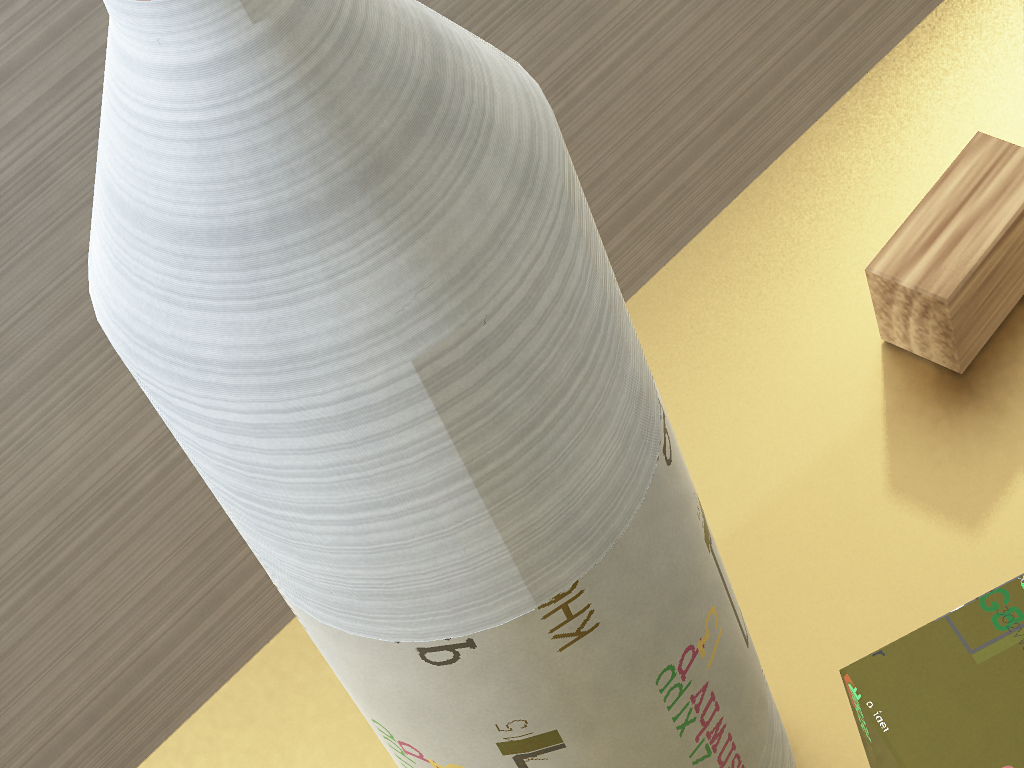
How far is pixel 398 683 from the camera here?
1.398ft

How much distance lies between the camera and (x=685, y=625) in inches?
17.55

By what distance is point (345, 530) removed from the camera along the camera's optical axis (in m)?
0.380

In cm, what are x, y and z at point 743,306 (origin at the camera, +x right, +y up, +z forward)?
(6.9, 2.3, 64.0)

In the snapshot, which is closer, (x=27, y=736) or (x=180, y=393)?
(x=180, y=393)

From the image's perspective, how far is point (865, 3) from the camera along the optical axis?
1.087 m

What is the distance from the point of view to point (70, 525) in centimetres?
87.9

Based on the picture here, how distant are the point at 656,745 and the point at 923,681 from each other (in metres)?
0.091

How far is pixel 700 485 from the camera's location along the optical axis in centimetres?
60.5

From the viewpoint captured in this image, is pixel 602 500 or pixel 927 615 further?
pixel 927 615

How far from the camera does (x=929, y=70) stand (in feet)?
2.223

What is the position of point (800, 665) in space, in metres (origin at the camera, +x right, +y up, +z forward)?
(0.076, -0.074, 0.561)

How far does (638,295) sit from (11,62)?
25.3cm

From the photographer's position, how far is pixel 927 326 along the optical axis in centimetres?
59.4

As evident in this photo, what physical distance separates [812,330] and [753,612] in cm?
9.6

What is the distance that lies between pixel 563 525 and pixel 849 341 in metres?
0.246

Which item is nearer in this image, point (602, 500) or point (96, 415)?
point (602, 500)

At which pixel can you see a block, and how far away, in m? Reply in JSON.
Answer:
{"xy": [955, 258], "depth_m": 0.586}
